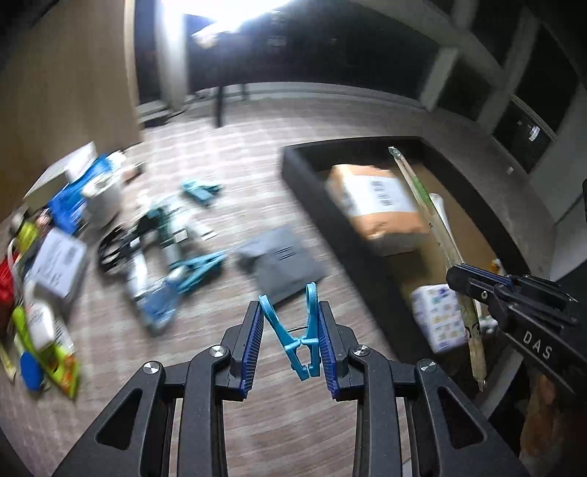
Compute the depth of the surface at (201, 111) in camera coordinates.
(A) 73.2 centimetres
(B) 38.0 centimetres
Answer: (B) 38.0 centimetres
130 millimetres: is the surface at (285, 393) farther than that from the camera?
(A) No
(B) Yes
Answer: (B) Yes
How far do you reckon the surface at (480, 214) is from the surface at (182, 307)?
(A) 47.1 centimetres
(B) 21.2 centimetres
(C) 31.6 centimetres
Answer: (A) 47.1 centimetres
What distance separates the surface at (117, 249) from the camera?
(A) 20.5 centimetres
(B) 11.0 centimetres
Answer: (A) 20.5 centimetres
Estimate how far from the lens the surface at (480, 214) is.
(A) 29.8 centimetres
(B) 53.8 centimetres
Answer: (A) 29.8 centimetres
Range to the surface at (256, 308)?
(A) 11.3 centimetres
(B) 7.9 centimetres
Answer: (A) 11.3 centimetres
